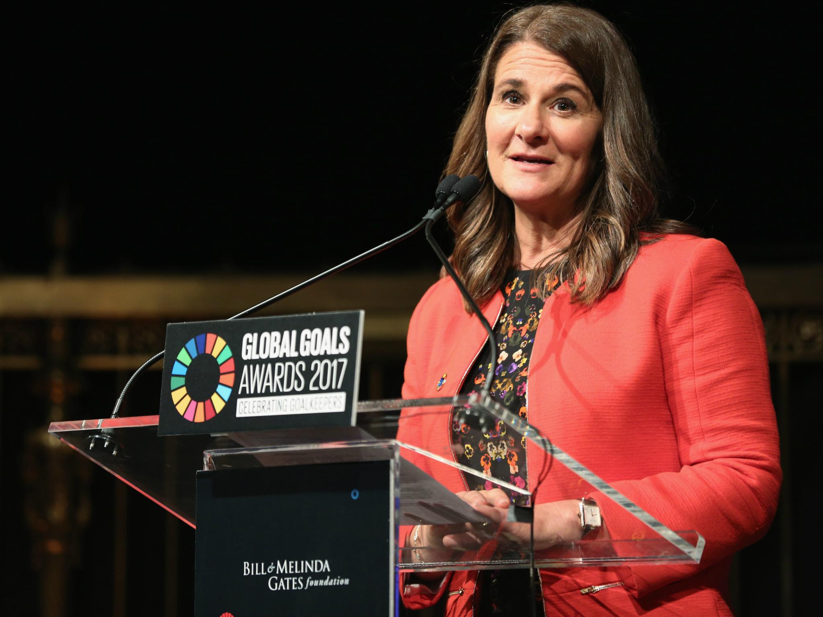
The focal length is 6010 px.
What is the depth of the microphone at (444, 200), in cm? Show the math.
Opposite edges: (118, 397), (474, 178)
True span parallel to the image plane ≈ 42.5 cm
Span in pixels = sqrt((474 - 118)^2 + (397 - 178)^2) = 418 px
Depth = focal length * true span / span in pixels = 6010 * 42.5 / 418 = 611.1 cm
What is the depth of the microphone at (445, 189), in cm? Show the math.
Opposite edges: (456, 175), (433, 208)
True span parallel to the image plane ≈ 4.2 cm
Span in pixels = sqrt((456 - 433)^2 + (208 - 175)^2) = 40 px
Depth = focal length * true span / span in pixels = 6010 * 4.2 / 40 = 631.0 cm
